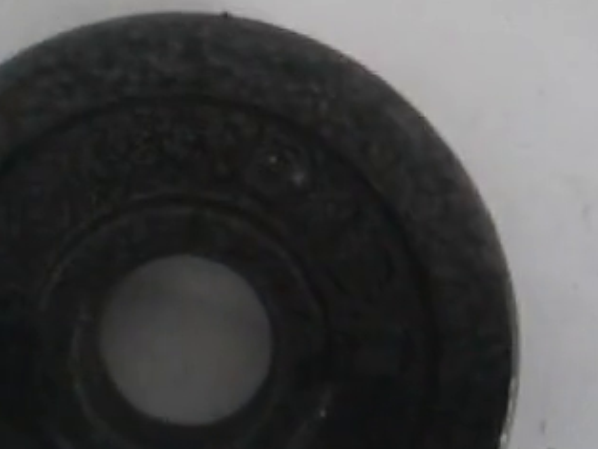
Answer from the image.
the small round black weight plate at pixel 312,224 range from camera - 133 mm.
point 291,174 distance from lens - 132 mm.
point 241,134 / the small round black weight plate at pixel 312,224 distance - 16 mm.
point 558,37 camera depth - 146 mm.
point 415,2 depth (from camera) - 145 mm.
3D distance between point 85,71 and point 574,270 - 80 mm.
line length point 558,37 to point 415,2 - 23 mm.
